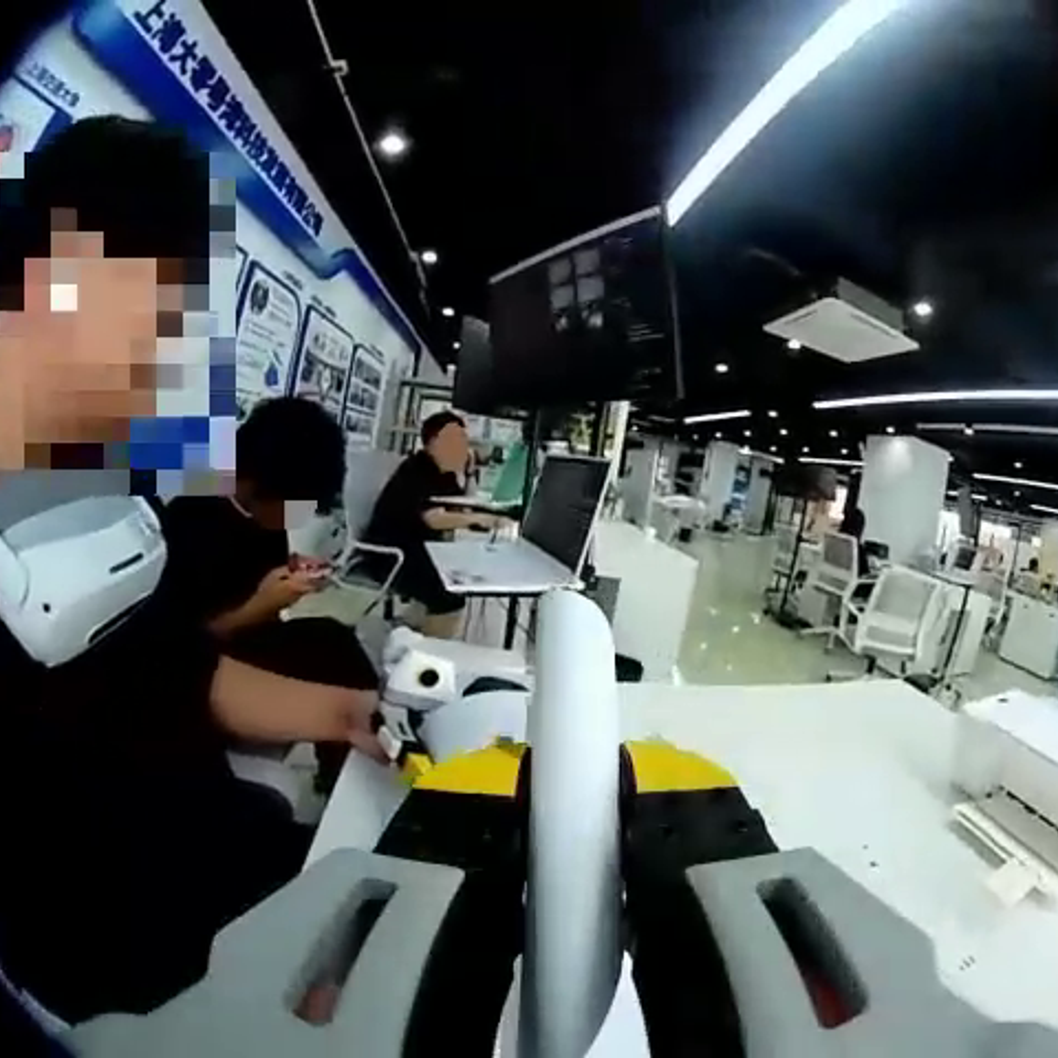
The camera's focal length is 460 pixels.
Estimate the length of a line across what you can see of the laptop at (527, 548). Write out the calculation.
True span ≈ 32.6 cm
Opposite edges: (462, 595), (606, 492)
Span in the image = √((606 − 462)² + (595 − 492)²) = 177 px
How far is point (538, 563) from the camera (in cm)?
98.1
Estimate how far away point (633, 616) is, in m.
2.27
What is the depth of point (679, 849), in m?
0.06
